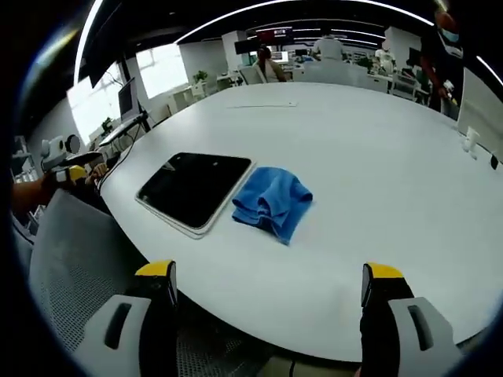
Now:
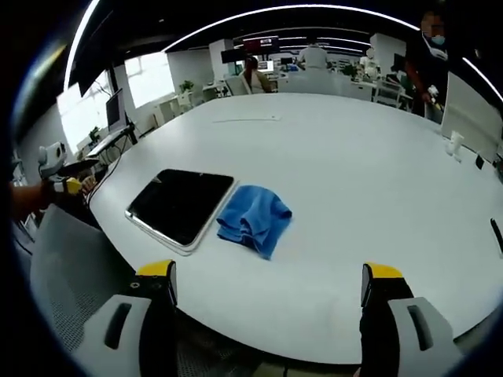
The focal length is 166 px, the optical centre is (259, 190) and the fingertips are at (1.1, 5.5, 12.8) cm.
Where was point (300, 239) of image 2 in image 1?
[320, 223]
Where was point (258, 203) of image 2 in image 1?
[277, 184]
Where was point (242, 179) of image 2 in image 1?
[259, 161]
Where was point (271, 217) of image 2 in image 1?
[291, 199]
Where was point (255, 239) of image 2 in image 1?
[273, 220]
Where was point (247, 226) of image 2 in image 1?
[266, 206]
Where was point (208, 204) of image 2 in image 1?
[223, 187]
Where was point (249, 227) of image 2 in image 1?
[268, 207]
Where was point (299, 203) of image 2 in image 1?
[318, 186]
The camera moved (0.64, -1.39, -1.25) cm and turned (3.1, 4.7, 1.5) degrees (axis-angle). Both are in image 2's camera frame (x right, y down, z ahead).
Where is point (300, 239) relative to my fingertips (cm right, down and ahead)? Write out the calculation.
Match in image 1: (320, 223)
Lens distortion: small
Corrected for the turn = (320, 223) rotated by (-3.1, -4.7, -1.5) degrees = (307, 230)
Disparity in y = 230 − 239 = -9 px, too small to triangulate
Depth ≈ 19.9 cm
Right of the camera ≈ 5.2 cm
Down from the camera ≈ 6.1 cm
Offset = (right, down, depth) − fingertips = (5.2, 6.1, 19.9) − (1.1, 5.5, 12.8) = (4.1, 0.6, 7.1) cm
Would the fingertips close on that exact spot? no
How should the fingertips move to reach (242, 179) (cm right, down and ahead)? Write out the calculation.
Match in image 1: (259, 161)
Lens distortion: small
Corrected for the turn = (259, 161) rotated by (-3.1, -4.7, -1.5) degrees = (245, 170)
Disparity in y = 170 − 179 = -9 px, too small to triangulate
Depth ≈ 30.3 cm
Right of the camera = (x − centre x) × depth ÷ focal length = (242 − 259) × 30.3 ÷ 166 = -3.1 cm
Down from the camera = (y − centre y) × depth ÷ focal length = (179 − 190) × 30.3 ÷ 166 = -2.0 cm
Offset = (right, down, depth) − fingertips = (-3.1, -2.0, 30.3) − (1.1, 5.5, 12.8) = (-4.2, -7.5, 17.5) cm
Would the fingertips close on that exact spot? no
